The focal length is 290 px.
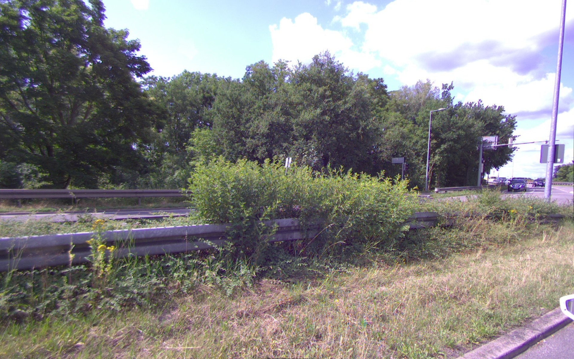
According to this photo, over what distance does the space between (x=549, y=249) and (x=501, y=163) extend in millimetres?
67903

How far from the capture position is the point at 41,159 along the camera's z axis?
13.0 meters

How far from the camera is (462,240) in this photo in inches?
217

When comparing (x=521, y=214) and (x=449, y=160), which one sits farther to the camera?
(x=449, y=160)

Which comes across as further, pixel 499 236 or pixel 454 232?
pixel 499 236

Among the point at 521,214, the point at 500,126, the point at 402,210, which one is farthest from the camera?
the point at 500,126

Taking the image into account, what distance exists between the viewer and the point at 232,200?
3588 mm

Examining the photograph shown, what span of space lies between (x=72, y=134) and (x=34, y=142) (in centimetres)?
169

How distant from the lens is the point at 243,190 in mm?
3693

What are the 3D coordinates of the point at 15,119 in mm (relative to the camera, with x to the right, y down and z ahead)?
(-11747, -2558, 12632)

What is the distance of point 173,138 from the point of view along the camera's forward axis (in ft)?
127

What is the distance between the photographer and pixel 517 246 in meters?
5.83

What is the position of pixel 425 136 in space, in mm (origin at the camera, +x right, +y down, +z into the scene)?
(16808, -5322, 36162)

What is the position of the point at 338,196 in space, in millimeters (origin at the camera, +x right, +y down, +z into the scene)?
(754, 211, 4531)

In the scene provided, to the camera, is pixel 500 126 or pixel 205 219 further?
pixel 500 126

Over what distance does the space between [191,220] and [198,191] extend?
468 millimetres

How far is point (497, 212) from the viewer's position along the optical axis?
709cm

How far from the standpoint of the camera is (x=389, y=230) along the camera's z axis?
505 centimetres

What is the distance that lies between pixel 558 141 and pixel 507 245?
6406mm

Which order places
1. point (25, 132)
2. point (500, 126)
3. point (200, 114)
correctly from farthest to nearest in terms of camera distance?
point (500, 126) → point (200, 114) → point (25, 132)

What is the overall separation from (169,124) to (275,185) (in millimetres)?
40444

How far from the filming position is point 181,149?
33.5 meters

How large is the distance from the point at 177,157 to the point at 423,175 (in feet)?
95.6
